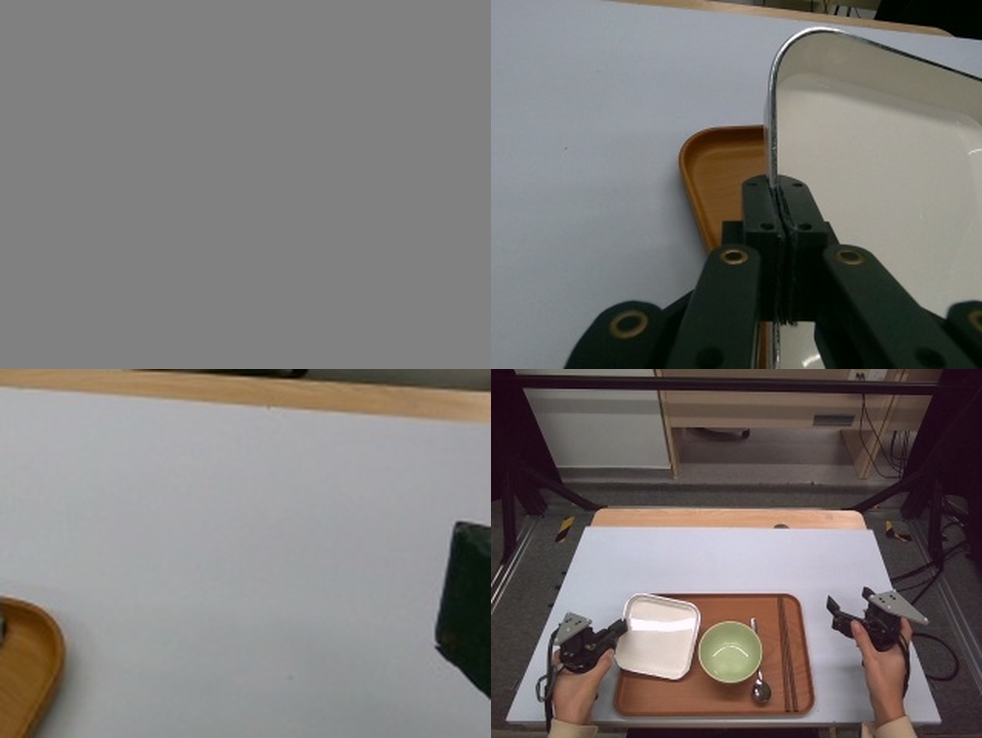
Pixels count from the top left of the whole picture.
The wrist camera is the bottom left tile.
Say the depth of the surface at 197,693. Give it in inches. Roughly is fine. 8 inches or so.
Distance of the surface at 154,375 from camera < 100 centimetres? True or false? true
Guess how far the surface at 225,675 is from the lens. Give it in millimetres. I'd say 218 millimetres.
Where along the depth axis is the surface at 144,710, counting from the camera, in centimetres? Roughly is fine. Around 20 centimetres.
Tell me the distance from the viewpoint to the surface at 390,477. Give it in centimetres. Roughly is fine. The depth is 33 centimetres.
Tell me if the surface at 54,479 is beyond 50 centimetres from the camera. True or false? false
